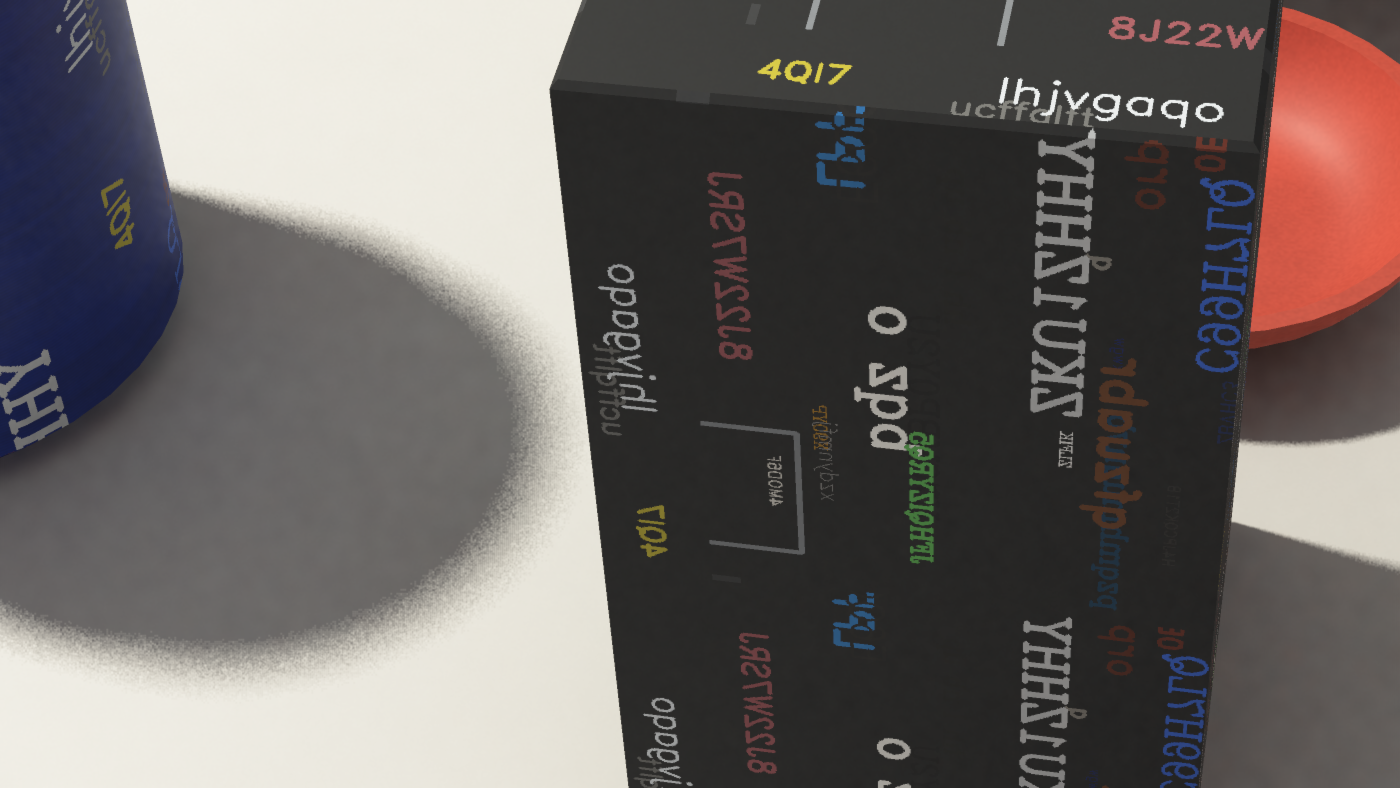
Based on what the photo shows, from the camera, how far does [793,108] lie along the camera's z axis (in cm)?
31.7

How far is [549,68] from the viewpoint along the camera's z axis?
0.530 metres

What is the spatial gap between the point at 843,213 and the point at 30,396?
0.176 m

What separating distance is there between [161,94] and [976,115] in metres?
0.249

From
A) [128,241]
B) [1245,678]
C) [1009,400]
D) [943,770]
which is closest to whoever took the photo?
[1009,400]

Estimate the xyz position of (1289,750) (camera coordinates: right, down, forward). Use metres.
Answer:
(0.079, 0.048, 0.419)

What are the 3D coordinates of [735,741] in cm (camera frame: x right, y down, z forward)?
(0.4, 4.4, 39.3)

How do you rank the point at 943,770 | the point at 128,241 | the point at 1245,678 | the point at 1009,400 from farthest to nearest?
the point at 128,241
the point at 1245,678
the point at 943,770
the point at 1009,400

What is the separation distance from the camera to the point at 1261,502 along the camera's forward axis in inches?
17.75

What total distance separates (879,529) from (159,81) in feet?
0.717

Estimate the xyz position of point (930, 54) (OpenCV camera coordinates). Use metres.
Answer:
(0.024, -0.035, 0.321)

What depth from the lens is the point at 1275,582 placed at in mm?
440

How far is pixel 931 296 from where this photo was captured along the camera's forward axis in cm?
33.1

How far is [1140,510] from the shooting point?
348mm

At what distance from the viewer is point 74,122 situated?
440 mm

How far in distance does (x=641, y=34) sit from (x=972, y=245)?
41 millimetres

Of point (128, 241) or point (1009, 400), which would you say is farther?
point (128, 241)

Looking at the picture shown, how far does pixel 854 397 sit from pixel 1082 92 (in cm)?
4.8

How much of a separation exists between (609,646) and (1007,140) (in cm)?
14.5

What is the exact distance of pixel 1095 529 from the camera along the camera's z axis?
1.154 ft

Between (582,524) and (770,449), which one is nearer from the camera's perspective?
(770,449)

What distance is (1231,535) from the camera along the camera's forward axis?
0.447 metres
